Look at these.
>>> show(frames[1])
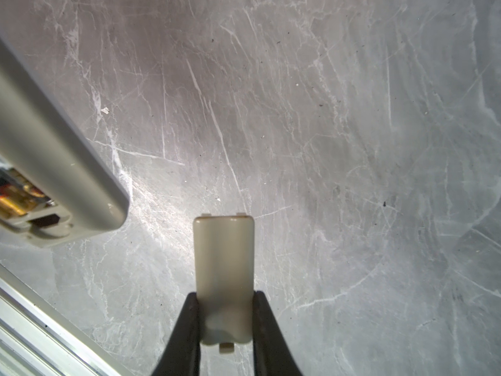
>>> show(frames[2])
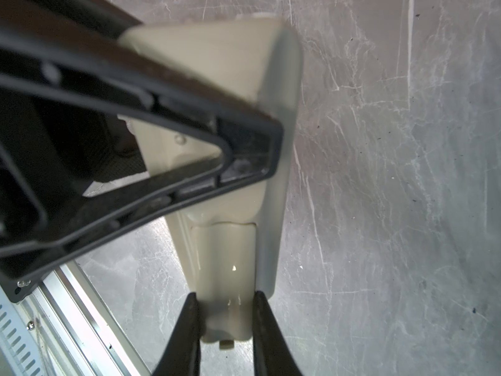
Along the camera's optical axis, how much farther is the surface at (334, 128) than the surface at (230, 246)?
0.149 m
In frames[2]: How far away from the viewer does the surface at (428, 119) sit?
0.222 m
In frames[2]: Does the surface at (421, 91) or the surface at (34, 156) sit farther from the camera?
the surface at (421, 91)
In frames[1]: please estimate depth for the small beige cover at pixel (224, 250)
0.083 m
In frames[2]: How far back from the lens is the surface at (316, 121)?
0.228 m
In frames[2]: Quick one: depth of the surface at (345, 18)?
0.228 m
